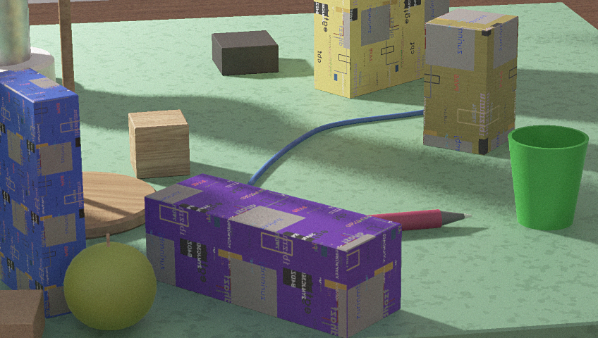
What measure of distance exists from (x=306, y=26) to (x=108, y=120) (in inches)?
18.01

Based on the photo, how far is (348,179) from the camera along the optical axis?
1.636m

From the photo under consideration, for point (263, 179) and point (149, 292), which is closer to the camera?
point (149, 292)

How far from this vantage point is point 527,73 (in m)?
1.986

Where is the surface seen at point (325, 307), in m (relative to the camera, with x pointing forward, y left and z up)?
(1.294, -0.020, -0.104)

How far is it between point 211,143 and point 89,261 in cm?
47.8

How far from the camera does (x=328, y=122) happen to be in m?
1.812

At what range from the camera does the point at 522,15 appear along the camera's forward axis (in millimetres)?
2252

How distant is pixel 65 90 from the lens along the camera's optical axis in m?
1.301

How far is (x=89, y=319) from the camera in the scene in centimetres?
128.5

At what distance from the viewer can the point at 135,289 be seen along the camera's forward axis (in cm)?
128.0

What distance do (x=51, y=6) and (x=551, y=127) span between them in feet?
15.507

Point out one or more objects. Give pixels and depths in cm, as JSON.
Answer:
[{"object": "box", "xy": [470, 80], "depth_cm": 168.6}]

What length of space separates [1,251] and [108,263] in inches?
5.79

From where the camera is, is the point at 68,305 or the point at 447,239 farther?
the point at 447,239

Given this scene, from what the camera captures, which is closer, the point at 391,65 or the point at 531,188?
the point at 531,188

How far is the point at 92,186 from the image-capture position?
1580mm

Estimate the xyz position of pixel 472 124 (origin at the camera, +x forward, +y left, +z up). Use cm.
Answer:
(169.8, -17.1, 4.4)
